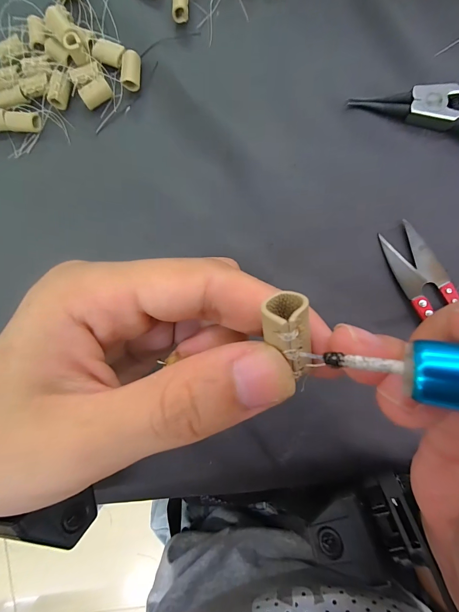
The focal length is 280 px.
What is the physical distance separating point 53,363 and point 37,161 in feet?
0.629

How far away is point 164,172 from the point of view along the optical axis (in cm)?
18.4

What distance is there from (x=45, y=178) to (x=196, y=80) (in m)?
0.122

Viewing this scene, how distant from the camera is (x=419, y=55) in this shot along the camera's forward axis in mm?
173

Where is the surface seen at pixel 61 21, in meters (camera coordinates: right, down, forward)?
(-0.111, -0.188, 0.183)

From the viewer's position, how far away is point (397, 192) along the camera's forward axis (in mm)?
170

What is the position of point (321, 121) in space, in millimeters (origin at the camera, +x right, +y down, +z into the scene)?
(59, -119, 178)

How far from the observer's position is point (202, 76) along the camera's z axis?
0.611 ft

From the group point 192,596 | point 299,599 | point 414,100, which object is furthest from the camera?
point 192,596

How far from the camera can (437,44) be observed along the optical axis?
0.569 ft

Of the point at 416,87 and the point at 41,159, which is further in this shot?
the point at 41,159

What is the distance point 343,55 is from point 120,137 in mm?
157

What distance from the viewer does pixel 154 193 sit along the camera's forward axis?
18.3cm

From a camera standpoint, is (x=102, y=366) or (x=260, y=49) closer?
(x=102, y=366)

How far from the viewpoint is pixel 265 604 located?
18.7 cm

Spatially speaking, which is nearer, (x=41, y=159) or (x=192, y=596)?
(x=41, y=159)

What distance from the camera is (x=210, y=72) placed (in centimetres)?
18.7

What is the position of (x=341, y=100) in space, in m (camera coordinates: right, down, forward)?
(0.072, -0.132, 0.178)

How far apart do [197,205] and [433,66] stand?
168mm

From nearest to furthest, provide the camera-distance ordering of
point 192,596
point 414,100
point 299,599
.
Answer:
point 414,100, point 299,599, point 192,596

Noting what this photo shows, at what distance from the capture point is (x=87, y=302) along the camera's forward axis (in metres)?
0.071

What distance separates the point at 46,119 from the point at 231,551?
38.6 centimetres

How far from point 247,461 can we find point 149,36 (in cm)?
28.6
